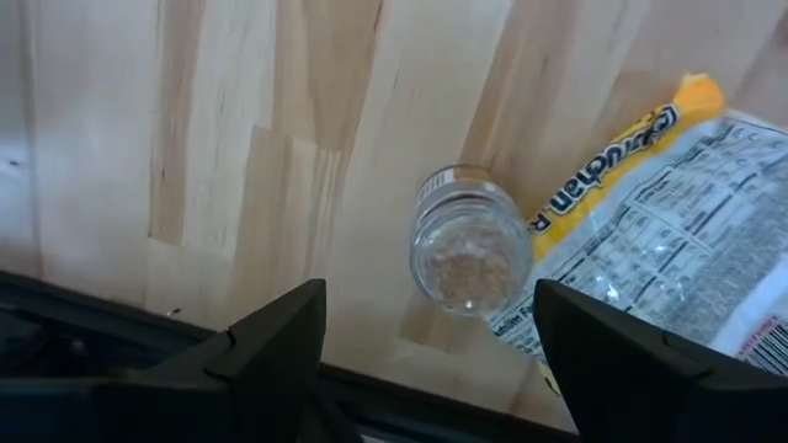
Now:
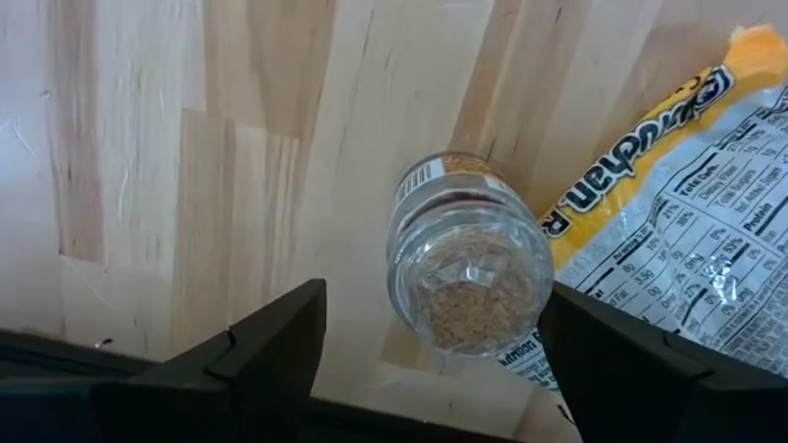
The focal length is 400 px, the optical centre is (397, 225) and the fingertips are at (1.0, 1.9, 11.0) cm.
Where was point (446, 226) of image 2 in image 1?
[453, 217]
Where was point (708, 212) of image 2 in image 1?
[659, 216]
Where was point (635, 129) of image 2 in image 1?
[604, 151]
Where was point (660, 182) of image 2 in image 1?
[624, 193]
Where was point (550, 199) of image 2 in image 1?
[537, 204]
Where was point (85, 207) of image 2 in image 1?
[172, 200]
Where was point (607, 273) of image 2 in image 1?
[579, 262]
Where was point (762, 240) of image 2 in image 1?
[698, 239]
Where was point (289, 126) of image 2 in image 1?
[334, 142]
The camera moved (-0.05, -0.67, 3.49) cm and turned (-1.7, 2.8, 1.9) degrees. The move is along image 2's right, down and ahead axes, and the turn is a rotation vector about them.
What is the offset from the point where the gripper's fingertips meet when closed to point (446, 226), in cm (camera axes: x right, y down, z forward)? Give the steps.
Match in image 1: (453, 217)
Lens distortion: small
Corrected for the turn = (453, 217) rotated by (1.7, -2.8, -1.9) degrees = (433, 204)
Disparity in y = 204 - 226 = -22 px
Pixels from centre = 204 - 225 = -21 px
Depth = (focal length · move down - pixels from centre · move ahead) / disparity = (400 · (-0.67) - (-21) · 3.49) / (-22) = (-268 - (-73.29)) / (-22) = -194.71 / (-22) = 8.9 cm
Right of the camera = (x - centre x) · depth / focal length = (446 - 397) · 8.9 / 400 = 1.1 cm
Down from the camera = (y - centre y) · depth / focal length = (226 - 225) · 8.9 / 400 = 0.0 cm
Offset = (right, down, depth) - fingertips = (1.1, 0.0, 8.9) - (1.0, 1.9, 11.0) = (0.1, -1.9, -2.1) cm
Would closing now pinch that exact spot? no
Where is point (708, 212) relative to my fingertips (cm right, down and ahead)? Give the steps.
Match in image 1: (659, 216)
Lens distortion: small
Corrected for the turn = (659, 216) rotated by (1.7, -2.8, -1.9) degrees = (632, 196)
Disparity in x = 632 - 708 = -76 px
Pixels from centre = 632 - 397 = 235 px
Depth = (focal length · move right - pixels from centre · move ahead) / disparity = (400 · (-0.05) - 235 · 3.49) / (-76) = (-20 - 820.15) / (-76) = -840.15 / (-76) = 11.1 cm
Right of the camera ≈ 8.8 cm
Down from the camera ≈ -0.4 cm
Offset = (right, down, depth) - fingertips = (8.8, -0.4, 11.1) - (1.0, 1.9, 11.0) = (7.8, -2.3, 0.1) cm
Would closing now pinch that exact spot? no
